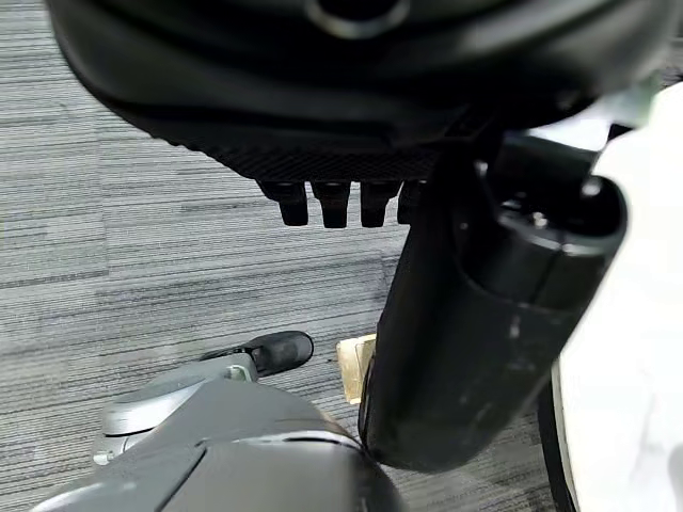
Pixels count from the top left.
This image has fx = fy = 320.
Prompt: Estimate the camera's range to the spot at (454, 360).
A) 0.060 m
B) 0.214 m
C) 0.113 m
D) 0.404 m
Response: A

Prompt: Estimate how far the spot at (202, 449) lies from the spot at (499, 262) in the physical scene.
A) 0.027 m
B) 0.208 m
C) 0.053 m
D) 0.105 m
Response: D

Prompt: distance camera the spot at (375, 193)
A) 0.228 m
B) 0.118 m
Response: B

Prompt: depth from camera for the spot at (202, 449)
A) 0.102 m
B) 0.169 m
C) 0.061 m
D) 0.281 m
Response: A

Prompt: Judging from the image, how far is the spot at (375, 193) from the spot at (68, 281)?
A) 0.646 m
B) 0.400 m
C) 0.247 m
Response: A

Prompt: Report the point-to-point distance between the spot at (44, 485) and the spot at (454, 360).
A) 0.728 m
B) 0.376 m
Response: A

